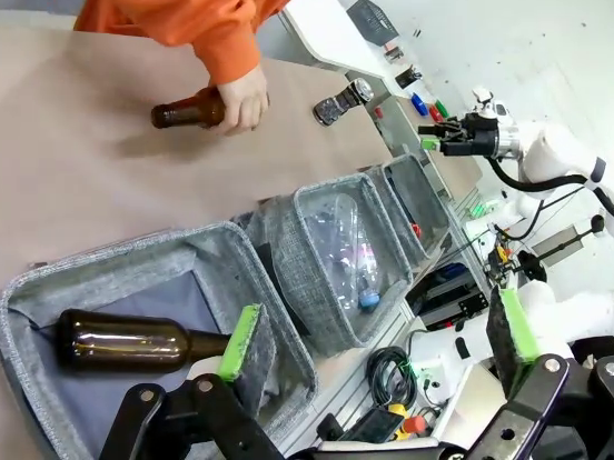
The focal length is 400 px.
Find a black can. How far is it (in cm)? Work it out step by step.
Location: (357, 93)
Endpoints: (317, 119), (370, 85)
Apparent span = sqrt((370 - 317)^2 + (119 - 85)^2) = 63 px
Actual span: about 13.8 cm
Depth = focal length * actual span / apparent span = 400 * 13.8 / 63 = 87.6 cm
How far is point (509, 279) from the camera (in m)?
2.001
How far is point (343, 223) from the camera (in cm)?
64.0
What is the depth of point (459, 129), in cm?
81.1
